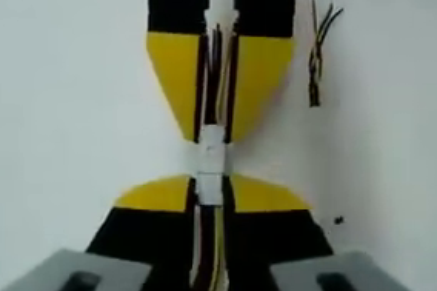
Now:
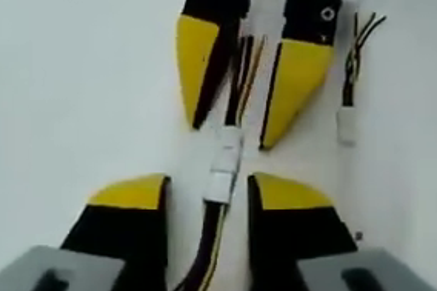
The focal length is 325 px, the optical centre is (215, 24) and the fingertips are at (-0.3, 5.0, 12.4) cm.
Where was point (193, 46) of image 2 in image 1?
[172, 63]
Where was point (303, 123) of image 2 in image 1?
[276, 120]
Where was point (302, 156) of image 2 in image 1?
[278, 150]
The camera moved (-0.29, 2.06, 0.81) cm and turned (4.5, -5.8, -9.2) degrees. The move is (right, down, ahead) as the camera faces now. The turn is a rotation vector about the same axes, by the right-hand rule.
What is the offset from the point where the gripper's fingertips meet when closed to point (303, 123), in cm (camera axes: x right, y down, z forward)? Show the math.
Same point in image 1: (276, 120)
Lens distortion: small
Without the rotation = (276, 120) rotated by (-4.5, 5.8, 9.2) degrees = (294, 163)
Disparity in y = 163 - 123 = 40 px
Pixels from centre = 163 - 24 = 139 px
Depth = (focal length * move down - pixels from centre * move ahead) / disparity = (325 * 2.06 - 139 * 0.81) / 40 = (669.5 - 112.59) / 40 = 556.91 / 40 = 13.9 cm
Right of the camera ≈ 4.0 cm
Down from the camera ≈ 4.5 cm
From the fingertips = (right, down, depth) - fingertips = (4.0, 4.5, 13.9) - (-0.3, 5.0, 12.4) = (4.3, -0.5, 1.5) cm
Between the fingers? maybe
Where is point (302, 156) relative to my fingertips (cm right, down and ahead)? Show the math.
Same point in image 1: (278, 150)
Lens distortion: significant, but it mostly cancels in the depth
Without the rotation = (278, 150) rotated by (-4.5, 5.8, 9.2) degrees = (291, 195)
Disparity in y = 195 - 156 = 39 px
Pixels from centre = 195 - 24 = 171 px
Depth = (focal length * move down - pixels from centre * move ahead) / disparity = (325 * 2.06 - 171 * 0.81) / 39 = (669.5 - 138.51) / 39 = 530.99 / 39 = 13.6 cm
Right of the camera ≈ 4.0 cm
Down from the camera ≈ 6.0 cm
From the fingertips = (right, down, depth) - fingertips = (4.0, 6.0, 13.6) - (-0.3, 5.0, 12.4) = (4.3, 1.0, 1.2) cm
Between the fingers? maybe
